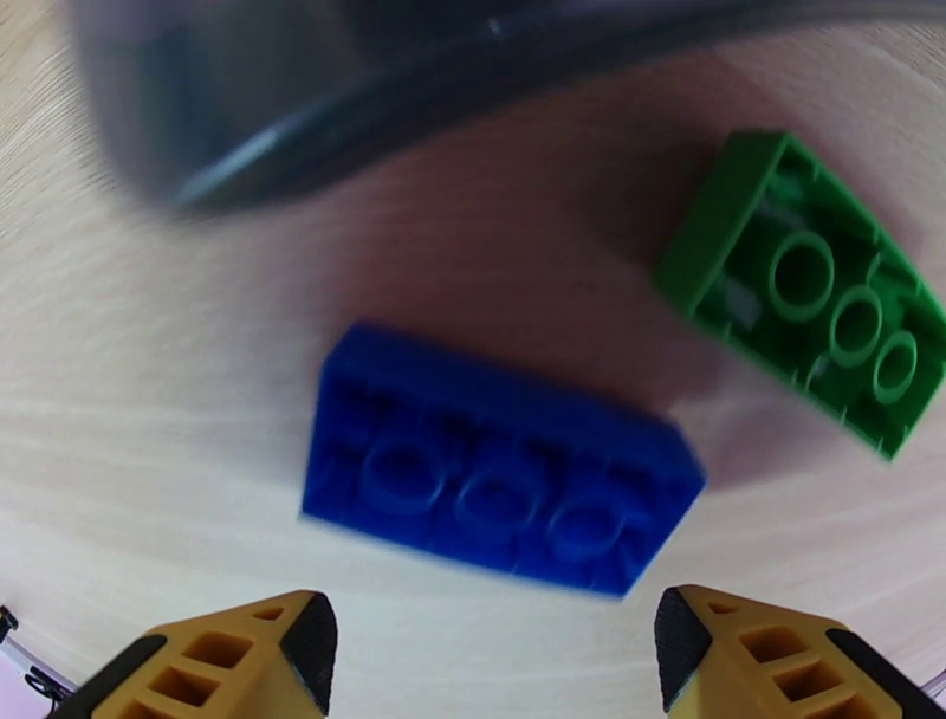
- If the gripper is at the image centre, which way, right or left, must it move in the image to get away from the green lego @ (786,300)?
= left
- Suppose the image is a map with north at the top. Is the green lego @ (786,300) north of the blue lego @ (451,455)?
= yes
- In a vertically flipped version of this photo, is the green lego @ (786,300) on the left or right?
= right
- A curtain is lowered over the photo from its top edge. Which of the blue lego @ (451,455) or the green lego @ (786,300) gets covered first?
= the green lego
